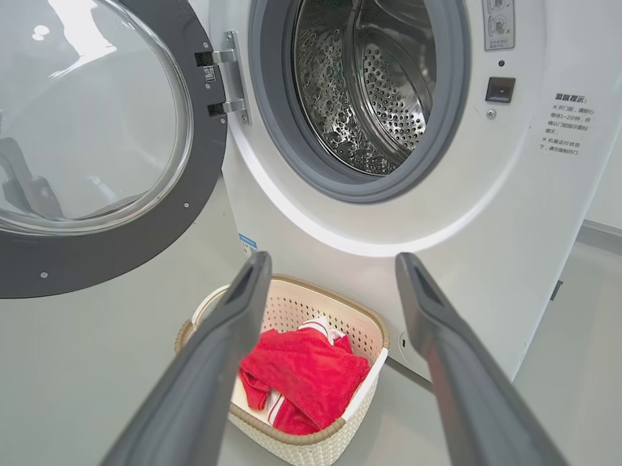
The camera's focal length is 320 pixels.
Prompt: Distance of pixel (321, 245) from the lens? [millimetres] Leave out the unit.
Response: 489

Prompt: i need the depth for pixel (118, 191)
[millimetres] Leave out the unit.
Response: 413

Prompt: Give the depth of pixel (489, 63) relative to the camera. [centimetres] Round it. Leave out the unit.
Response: 27

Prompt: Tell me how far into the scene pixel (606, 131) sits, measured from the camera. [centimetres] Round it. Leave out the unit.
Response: 23

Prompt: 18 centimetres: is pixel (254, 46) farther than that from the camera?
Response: yep

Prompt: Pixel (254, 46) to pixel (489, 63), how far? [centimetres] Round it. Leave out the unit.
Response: 31

